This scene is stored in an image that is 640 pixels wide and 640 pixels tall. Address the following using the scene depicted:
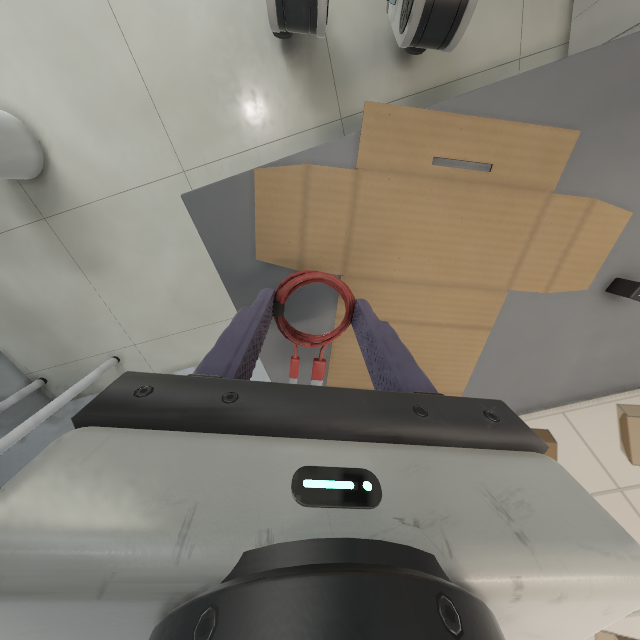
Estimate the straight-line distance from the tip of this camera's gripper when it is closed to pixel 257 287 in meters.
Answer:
0.076

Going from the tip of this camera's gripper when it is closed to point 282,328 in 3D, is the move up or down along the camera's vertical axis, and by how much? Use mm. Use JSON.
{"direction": "down", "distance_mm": 19}

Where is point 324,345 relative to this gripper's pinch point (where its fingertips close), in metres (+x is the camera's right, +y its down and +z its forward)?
(0.009, 0.036, 0.013)

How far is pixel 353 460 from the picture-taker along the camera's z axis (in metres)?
0.056

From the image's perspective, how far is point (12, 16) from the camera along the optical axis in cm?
70.1

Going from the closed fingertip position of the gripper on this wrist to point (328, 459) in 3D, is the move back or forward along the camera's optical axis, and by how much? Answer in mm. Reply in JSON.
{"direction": "back", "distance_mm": 153}

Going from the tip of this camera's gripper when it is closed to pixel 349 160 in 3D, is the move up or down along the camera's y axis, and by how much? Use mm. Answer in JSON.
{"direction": "up", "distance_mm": 126}

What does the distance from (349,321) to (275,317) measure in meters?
0.064

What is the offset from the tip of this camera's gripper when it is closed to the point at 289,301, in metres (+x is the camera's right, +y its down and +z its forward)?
(-0.028, -0.008, 0.048)

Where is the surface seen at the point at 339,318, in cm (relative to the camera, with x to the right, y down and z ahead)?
(2.2, -0.2, 26.4)

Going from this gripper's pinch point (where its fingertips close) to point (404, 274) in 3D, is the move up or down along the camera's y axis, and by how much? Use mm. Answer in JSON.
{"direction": "up", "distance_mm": 35}

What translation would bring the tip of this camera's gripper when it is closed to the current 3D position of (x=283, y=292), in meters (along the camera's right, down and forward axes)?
(-0.024, -0.010, -0.016)

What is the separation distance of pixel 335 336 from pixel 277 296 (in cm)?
6.3

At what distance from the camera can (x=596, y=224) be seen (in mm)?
229

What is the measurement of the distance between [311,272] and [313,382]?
113 millimetres

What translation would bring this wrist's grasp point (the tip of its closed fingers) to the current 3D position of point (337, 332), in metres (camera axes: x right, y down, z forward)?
(0.021, 0.023, 0.005)

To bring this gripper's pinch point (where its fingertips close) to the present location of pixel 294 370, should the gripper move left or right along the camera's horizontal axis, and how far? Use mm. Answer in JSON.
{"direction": "left", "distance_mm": 20}

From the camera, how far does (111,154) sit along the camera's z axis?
0.848 meters

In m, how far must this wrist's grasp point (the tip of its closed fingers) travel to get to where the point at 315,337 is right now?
0.029

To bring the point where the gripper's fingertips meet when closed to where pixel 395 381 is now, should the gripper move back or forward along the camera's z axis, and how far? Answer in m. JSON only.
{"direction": "back", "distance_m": 0.100}
